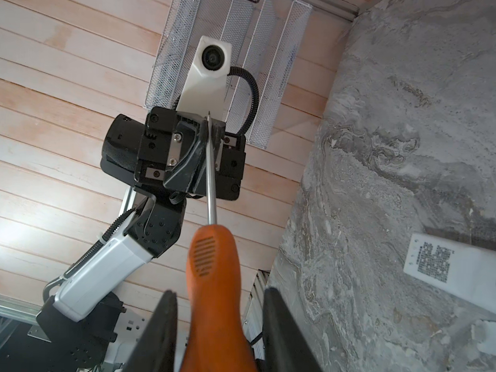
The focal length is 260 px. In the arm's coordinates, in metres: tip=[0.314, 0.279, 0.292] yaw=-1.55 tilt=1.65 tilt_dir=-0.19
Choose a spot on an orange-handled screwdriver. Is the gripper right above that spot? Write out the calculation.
Orange-handled screwdriver: pixel (215, 290)
Where the gripper would land: (213, 304)
Offset right in the picture ~ 0.009 m
Offset up in the picture ~ -0.004 m
Picture right, in the arm's axes = (cos(yaw), sin(yaw)) = (cos(-1.55), sin(-1.55)) = (0.021, -1.000)
Picture up, in the arm's axes = (-sin(yaw), cos(yaw)) = (1.000, 0.021)
Move = offset right * picture right + offset up * picture up = 0.009 * (0.021, -1.000) + (-0.004) * (1.000, 0.021) = (-0.004, -0.009) m
New position = tip + move = (0.314, 0.279) + (-0.004, -0.009) = (0.310, 0.270) m
Distance to move = sqrt((-0.004)**2 + (-0.009)**2) = 0.010 m
Lined up (within 0.02 m)? 0.010 < 0.02, so yes
